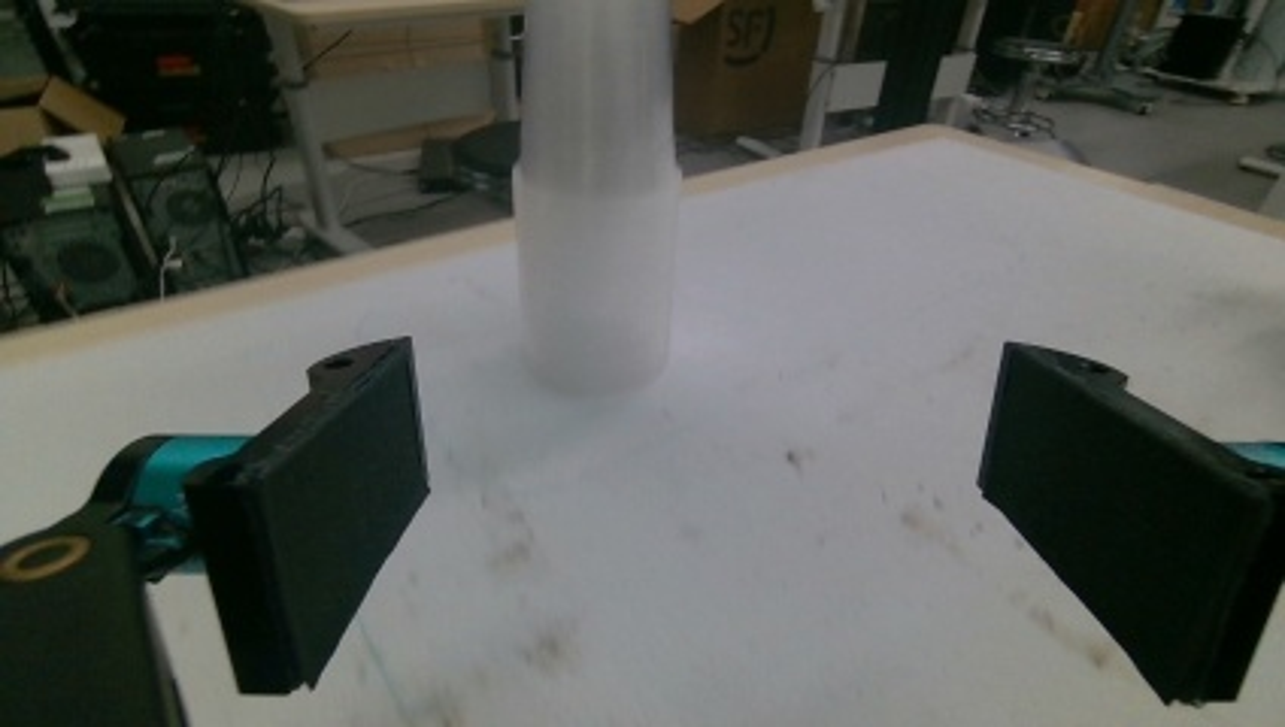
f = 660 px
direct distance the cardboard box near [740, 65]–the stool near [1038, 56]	46.5 inches
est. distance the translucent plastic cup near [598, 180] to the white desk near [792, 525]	5.9 inches
